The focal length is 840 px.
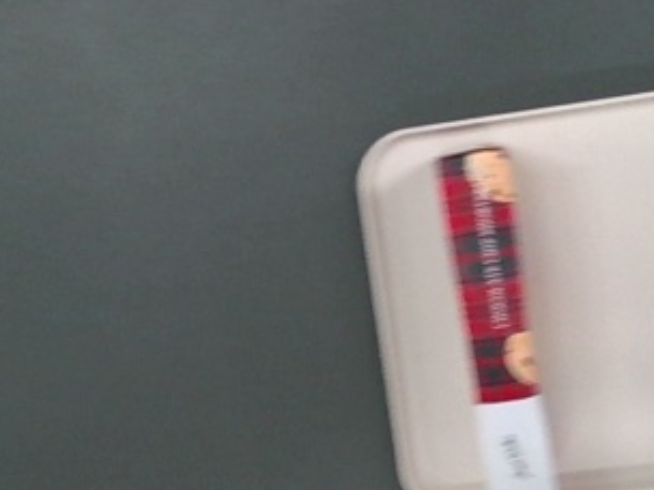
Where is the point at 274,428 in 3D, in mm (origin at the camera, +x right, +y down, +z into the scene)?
(-38, 132, 587)

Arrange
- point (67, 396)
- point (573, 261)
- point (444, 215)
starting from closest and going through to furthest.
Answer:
point (444, 215)
point (573, 261)
point (67, 396)

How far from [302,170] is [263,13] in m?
0.103

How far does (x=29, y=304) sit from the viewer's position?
59.9 cm

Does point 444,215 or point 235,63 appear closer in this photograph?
point 444,215

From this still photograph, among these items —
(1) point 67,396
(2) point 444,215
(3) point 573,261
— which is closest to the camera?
(2) point 444,215

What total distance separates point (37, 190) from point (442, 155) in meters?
0.281

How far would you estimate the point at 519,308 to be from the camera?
0.517 meters

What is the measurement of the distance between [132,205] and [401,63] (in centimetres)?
20.5

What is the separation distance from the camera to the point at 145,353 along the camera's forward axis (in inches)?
23.31

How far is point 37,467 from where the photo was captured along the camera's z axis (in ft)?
2.008

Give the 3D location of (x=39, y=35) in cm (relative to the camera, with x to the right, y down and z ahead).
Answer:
(-19.2, -13.9, 57.8)

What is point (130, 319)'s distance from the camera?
0.591 metres

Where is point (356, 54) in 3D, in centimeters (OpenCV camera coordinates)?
(1.9, -12.2, 55.4)

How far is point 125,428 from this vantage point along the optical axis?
600 millimetres

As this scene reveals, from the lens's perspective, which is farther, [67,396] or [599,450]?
[67,396]

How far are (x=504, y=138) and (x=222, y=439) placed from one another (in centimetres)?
28.6

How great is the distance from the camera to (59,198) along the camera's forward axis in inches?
23.15

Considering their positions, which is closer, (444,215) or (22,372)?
(444,215)

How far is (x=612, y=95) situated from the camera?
1.760ft

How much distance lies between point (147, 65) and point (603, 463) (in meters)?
0.410

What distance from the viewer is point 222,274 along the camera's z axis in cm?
57.9

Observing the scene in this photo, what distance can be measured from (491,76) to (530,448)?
24.2cm
